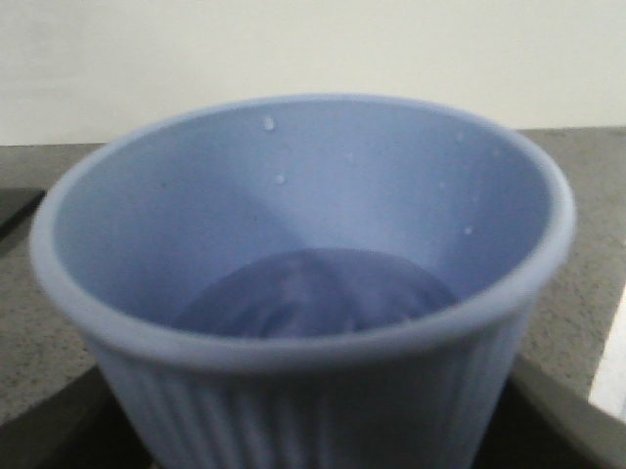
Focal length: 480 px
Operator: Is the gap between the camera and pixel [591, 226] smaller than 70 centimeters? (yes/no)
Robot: yes
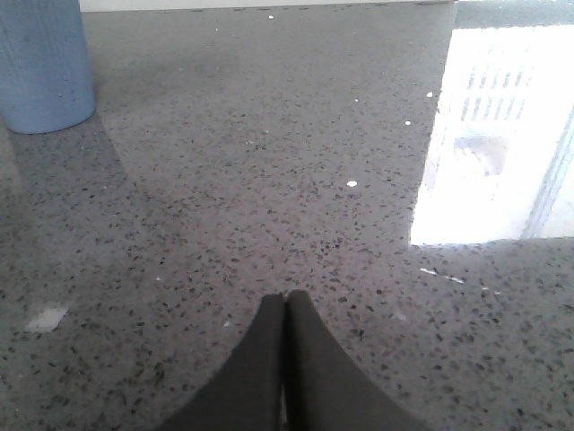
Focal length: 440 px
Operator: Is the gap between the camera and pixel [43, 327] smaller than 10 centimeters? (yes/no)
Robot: no
